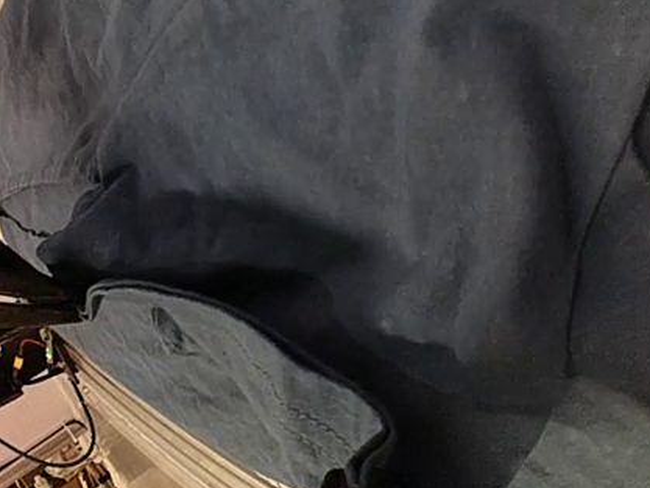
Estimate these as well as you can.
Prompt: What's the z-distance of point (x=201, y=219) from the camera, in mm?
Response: 162 mm.

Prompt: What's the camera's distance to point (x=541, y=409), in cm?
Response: 11.0 cm.

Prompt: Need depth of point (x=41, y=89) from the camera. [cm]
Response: 24.0 cm.

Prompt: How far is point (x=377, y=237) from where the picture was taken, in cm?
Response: 12.0 cm.

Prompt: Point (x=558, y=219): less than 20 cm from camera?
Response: Yes.

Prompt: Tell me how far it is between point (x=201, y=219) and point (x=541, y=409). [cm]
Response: 11.1 cm.

